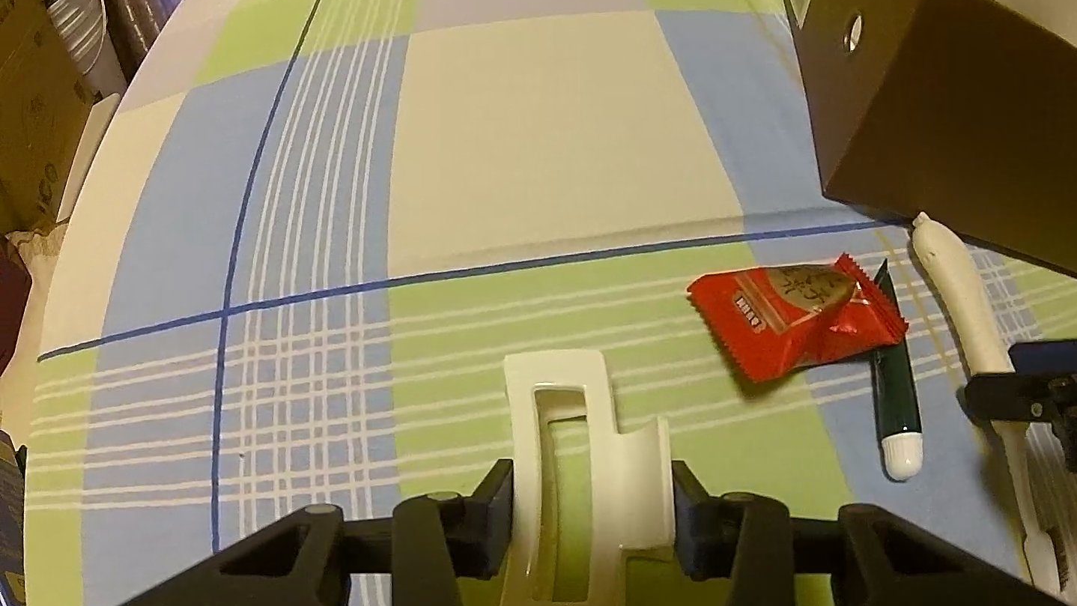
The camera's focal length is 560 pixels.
Operator: To get to the brown box seen at column 980, row 83, what vertical direction in the photo does the red candy packet need to move in?
Robot: up
Operator: Is the red candy packet thinner than 20 millimetres in width? Return a boolean.
Robot: false
Operator: what sideways direction should the red candy packet move in to be centred in the image horizontally?
Robot: left
Operator: I need the red candy packet at the brown box seen at column 980, row 83. Do I move it left or right in the picture?
Robot: right
